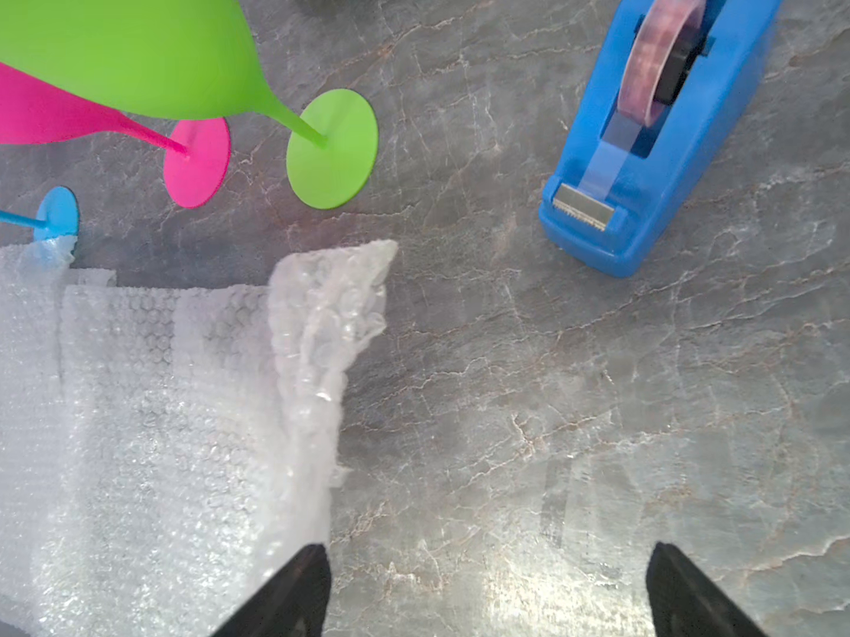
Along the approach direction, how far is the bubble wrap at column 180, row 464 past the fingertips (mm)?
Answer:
167mm
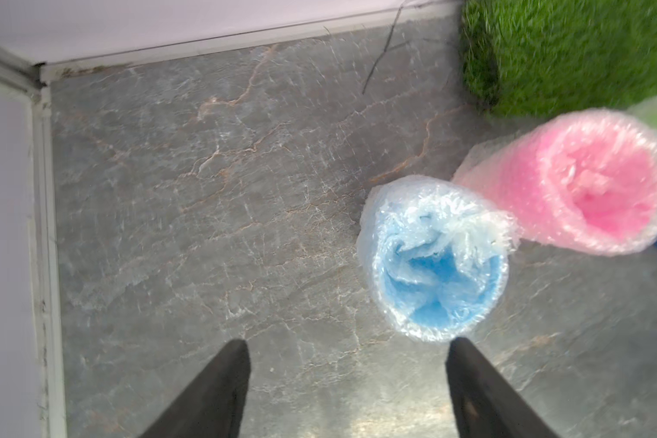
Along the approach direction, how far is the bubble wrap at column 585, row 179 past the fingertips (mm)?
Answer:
144mm
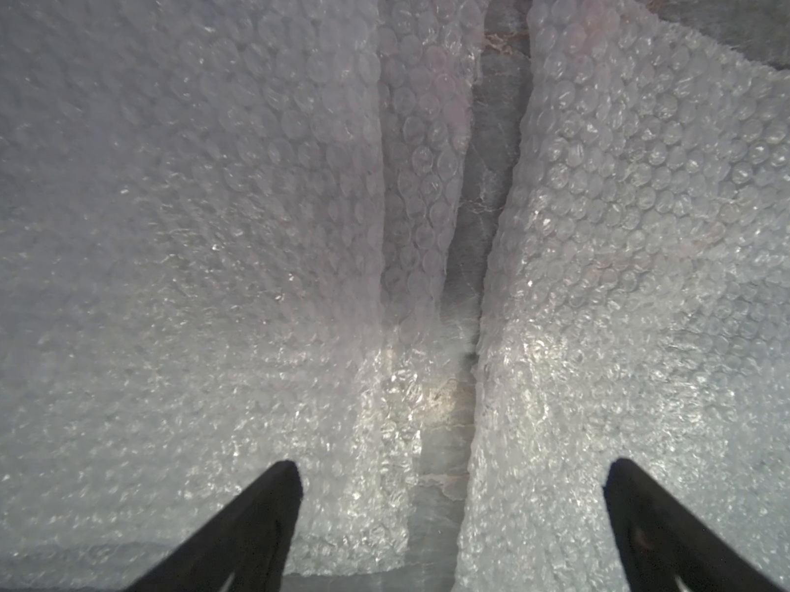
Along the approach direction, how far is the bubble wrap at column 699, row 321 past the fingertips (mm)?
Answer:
92mm
